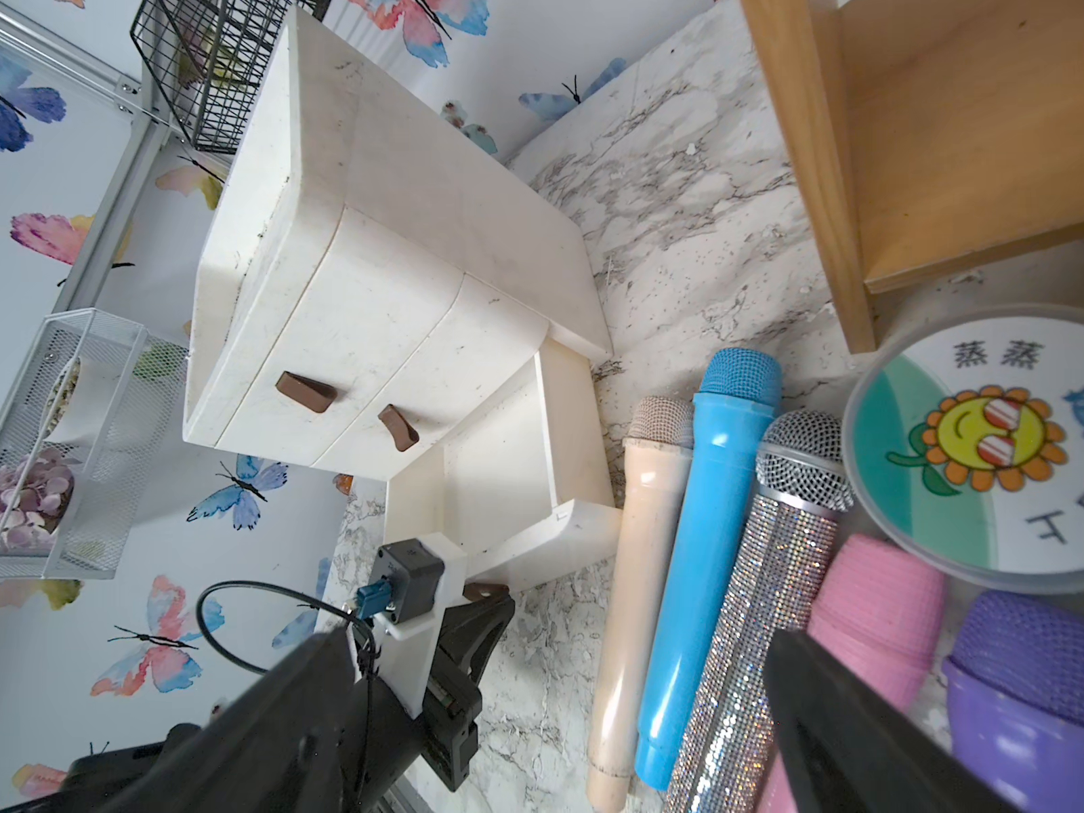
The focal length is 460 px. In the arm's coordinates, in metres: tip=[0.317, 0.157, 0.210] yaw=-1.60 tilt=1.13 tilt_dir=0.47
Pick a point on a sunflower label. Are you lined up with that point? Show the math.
Sunflower label: pixel (1017, 452)
Spot straight below the gripper: (845, 656)
Offset right in the picture: about 0.084 m
Offset up in the picture: about 0.053 m
Picture right, in the arm's axes = (cos(yaw), sin(yaw)) = (cos(-1.60), sin(-1.60)) = (-0.029, -1.000)
Picture up, in the arm's axes = (-sin(yaw), cos(yaw)) = (1.000, -0.029)
Move = offset right * picture right + offset up * picture up = 0.084 * (-0.029, -1.000) + 0.053 * (1.000, -0.029) = (0.051, -0.086) m
Goal = tip + move = (0.317, 0.157) + (0.051, -0.086) = (0.368, 0.071) m
Length of the move = sqrt(0.051^2 + (-0.086)^2) = 0.100 m
Lined up (within 0.02 m)? 0.100 >= 0.02, so no
